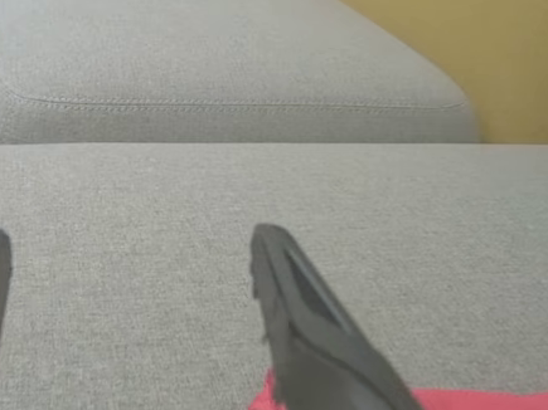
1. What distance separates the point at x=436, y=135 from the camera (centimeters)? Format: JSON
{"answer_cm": 71.9}
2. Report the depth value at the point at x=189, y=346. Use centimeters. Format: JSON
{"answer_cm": 26.0}
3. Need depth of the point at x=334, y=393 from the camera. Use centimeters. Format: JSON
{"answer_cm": 7.8}
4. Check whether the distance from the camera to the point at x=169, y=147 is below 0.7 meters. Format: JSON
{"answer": true}
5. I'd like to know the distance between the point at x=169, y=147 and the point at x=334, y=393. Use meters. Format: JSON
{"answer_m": 0.369}
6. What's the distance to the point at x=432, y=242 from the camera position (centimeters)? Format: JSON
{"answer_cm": 36.7}
